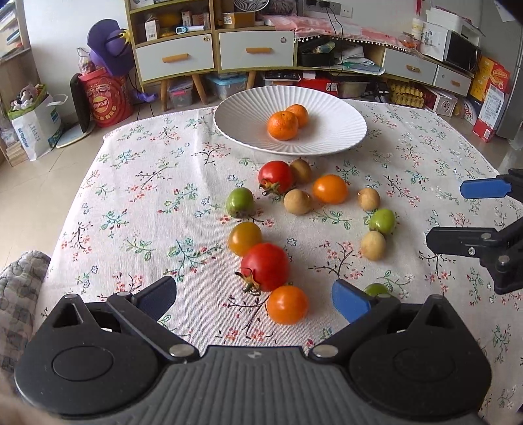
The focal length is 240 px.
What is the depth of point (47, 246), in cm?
64.0
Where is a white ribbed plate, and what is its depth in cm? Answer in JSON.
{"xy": [343, 137], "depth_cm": 29.0}
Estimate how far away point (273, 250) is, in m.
0.187
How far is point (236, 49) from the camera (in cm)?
92.3
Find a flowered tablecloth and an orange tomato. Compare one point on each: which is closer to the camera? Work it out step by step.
Flowered tablecloth: at (137, 203), depth ≈ 26.3 cm
Orange tomato: at (288, 305), depth ≈ 16.1 cm
Comparison: 16.1 < 26.3
Closer to the camera: orange tomato
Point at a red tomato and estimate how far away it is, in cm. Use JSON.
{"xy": [265, 266], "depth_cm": 17.9}
